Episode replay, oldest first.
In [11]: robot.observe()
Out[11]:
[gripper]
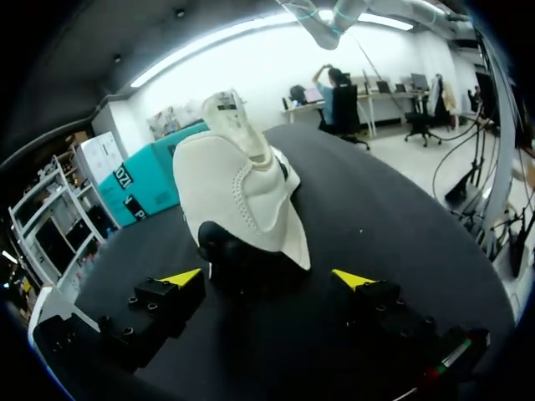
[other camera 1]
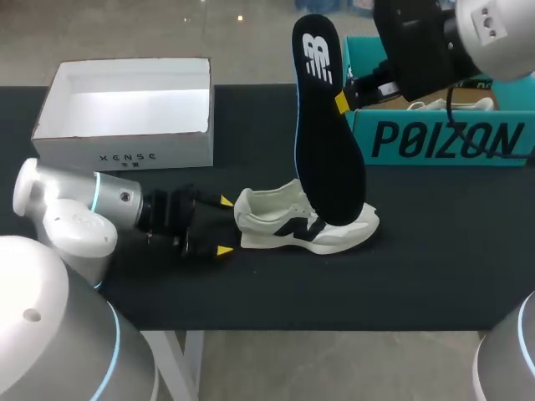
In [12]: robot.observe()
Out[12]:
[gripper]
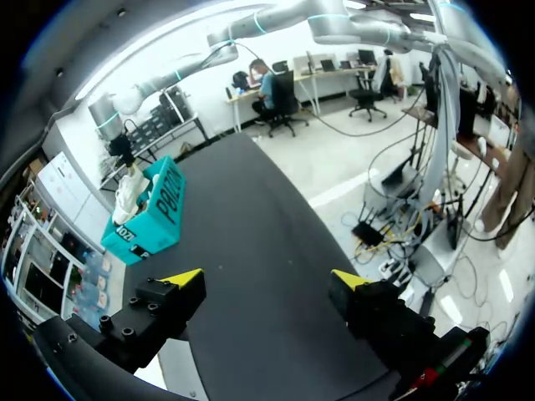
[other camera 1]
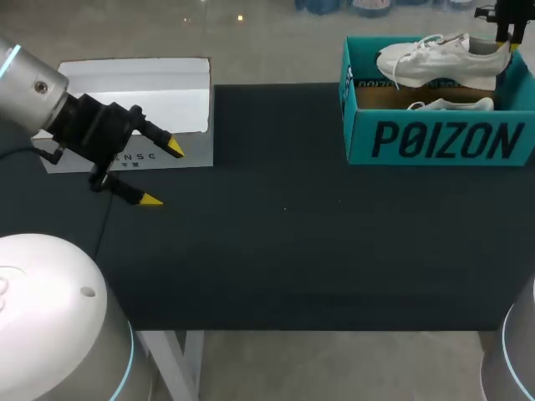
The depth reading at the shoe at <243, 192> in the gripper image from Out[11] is 3.8 in.
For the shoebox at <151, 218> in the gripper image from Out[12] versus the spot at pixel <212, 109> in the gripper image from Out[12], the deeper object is the spot at pixel <212, 109> in the gripper image from Out[12].
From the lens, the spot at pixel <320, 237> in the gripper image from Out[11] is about 6.4 in away.
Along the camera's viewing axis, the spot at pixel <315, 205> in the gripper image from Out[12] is 55.5 in out.
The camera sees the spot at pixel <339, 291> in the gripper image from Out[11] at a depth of 3.4 in.
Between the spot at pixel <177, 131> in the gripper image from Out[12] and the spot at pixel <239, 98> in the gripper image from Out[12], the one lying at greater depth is the spot at pixel <177, 131> in the gripper image from Out[12].
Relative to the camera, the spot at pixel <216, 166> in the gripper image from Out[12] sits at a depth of 30.7 in.
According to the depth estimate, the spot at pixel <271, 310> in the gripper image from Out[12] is 11.9 in from the camera.
